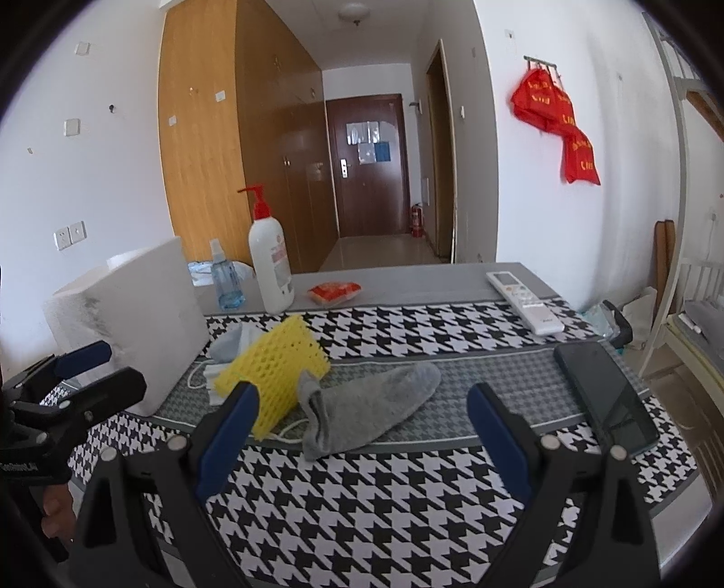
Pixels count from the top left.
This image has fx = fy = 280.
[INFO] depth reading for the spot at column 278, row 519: 147 mm
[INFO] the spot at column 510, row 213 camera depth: 1144 mm
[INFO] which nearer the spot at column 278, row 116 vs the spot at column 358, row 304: The spot at column 358, row 304
